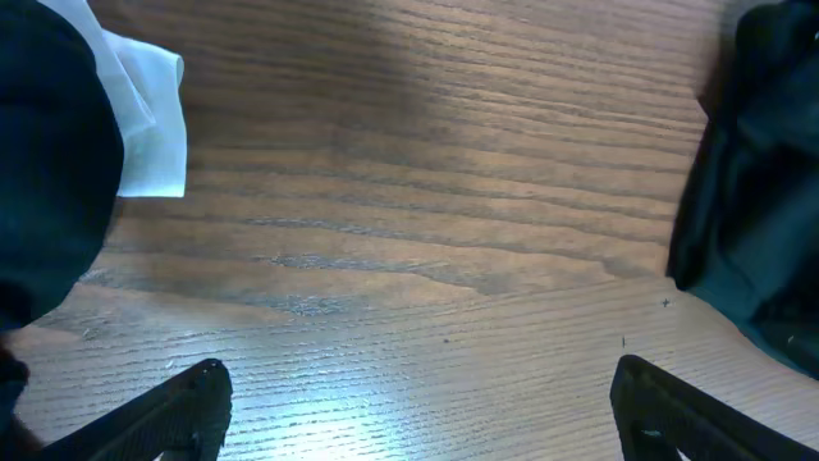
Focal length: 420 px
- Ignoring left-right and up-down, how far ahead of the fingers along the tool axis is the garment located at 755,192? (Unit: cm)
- 15.8 cm from the fingertips.
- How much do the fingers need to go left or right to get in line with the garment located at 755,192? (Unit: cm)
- Estimate: 20.3 cm right.
